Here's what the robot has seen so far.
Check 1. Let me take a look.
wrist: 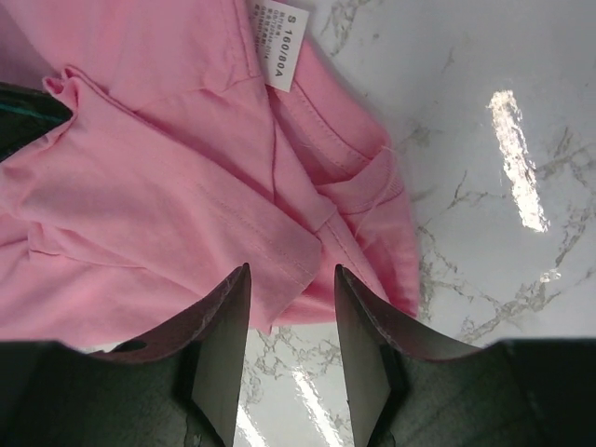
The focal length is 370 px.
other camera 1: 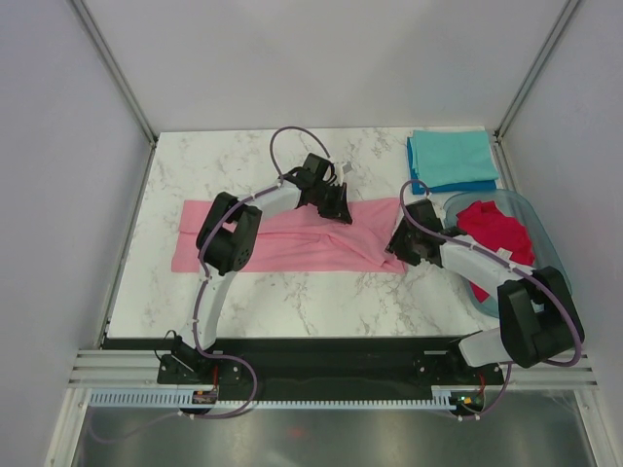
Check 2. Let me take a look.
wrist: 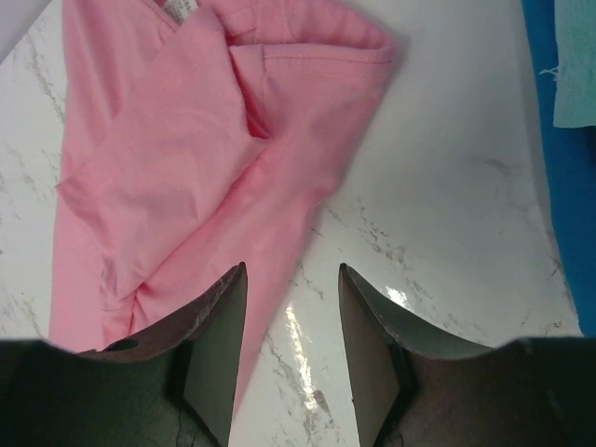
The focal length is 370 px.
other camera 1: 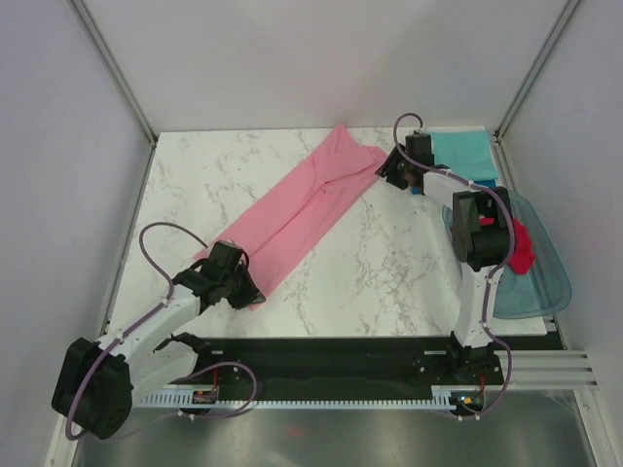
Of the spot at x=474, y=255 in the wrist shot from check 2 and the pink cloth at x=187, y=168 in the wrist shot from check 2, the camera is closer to the spot at x=474, y=255 in the wrist shot from check 2.
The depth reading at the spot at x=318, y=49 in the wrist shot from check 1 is 14.5 centimetres.
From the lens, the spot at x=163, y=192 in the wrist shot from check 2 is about 23.5 centimetres away.
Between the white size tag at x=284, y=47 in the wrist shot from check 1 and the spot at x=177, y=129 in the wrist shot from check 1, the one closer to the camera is the white size tag at x=284, y=47 in the wrist shot from check 1.
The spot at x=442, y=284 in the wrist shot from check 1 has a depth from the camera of 16.4 centimetres.
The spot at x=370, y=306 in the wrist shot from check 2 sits 9.9 centimetres from the camera.
